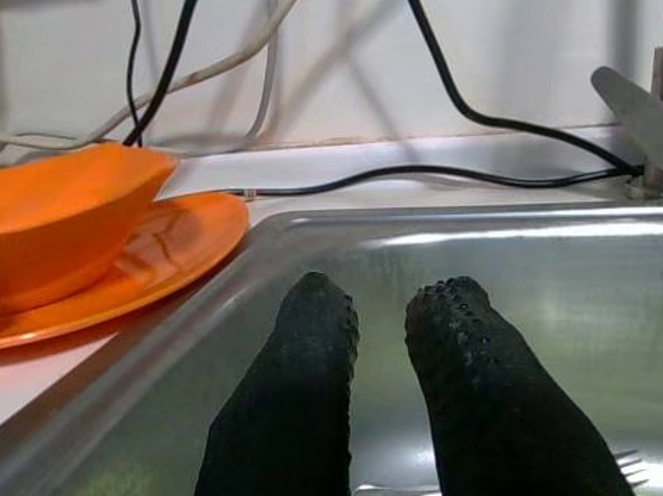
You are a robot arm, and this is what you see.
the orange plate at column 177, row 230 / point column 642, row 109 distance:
29.5 centimeters
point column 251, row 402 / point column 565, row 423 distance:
3.8 centimeters
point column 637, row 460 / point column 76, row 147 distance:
50.0 centimeters
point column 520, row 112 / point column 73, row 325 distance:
32.7 centimeters
